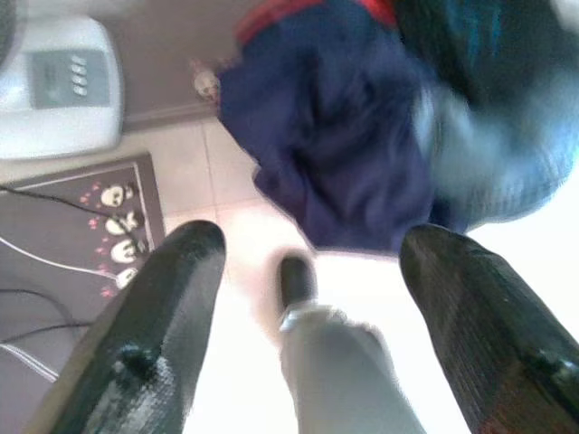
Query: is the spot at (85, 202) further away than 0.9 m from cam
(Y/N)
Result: N.
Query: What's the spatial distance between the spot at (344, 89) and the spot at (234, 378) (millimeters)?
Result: 555 mm.
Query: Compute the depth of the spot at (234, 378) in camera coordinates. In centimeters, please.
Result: 65.9 cm.
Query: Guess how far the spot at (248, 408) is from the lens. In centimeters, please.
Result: 65.6 cm.
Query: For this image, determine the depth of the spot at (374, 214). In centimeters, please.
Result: 33.5 cm.
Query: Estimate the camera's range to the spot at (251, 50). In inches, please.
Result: 14.3 in.
